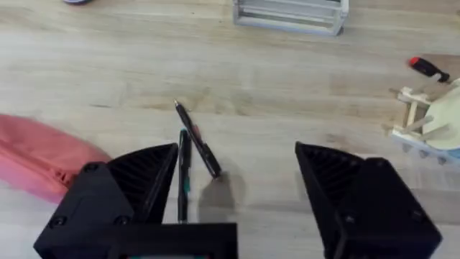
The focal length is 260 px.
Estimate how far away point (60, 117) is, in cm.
41.1
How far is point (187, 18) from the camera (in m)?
0.471
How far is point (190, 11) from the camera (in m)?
0.477
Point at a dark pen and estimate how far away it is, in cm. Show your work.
Location: (210, 160)
Endpoints: (178, 102), (218, 176)
Span in pixels = sqrt((218 - 178)^2 + (176 - 102)^2) = 84 px
Physical span: about 13.0 cm
Depth = focal length * physical span / span in pixels = 260 * 13.0 / 84 = 40.2 cm
